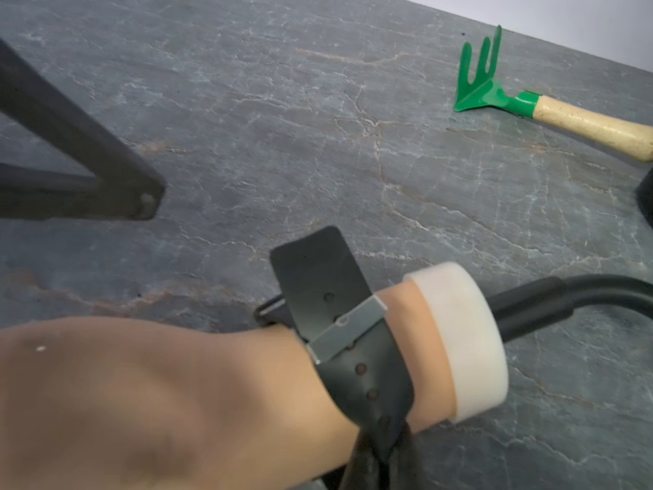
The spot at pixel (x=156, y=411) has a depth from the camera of 3.3 inches.
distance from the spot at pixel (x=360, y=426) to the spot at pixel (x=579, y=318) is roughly 5.5 inches
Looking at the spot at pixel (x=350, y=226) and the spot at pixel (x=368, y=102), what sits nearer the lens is the spot at pixel (x=350, y=226).
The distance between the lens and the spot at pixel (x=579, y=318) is 5.9 inches.
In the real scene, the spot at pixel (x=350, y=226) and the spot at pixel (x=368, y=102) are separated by 5.2 inches, point to point.
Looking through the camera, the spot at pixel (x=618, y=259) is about 6.7 inches away.
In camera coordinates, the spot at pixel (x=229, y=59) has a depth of 13.0 inches.
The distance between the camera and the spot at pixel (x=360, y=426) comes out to 3.0 inches.
